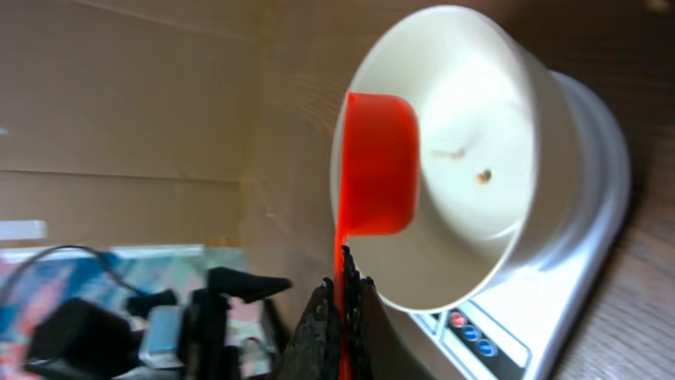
nearer item, the point at [494, 328] vs the point at [81, 316]	point at [494, 328]
the point at [367, 82] depth estimate (millimetres)	248
dist the point at [81, 316] to the point at [135, 339] (millimetres)	56
est. distance the point at [367, 82] to the point at [435, 151] (millimetres)	70
the point at [135, 339] vs the point at [487, 121] farther	point at [135, 339]
far object the point at [617, 231] vs the point at [435, 151]	point at [435, 151]
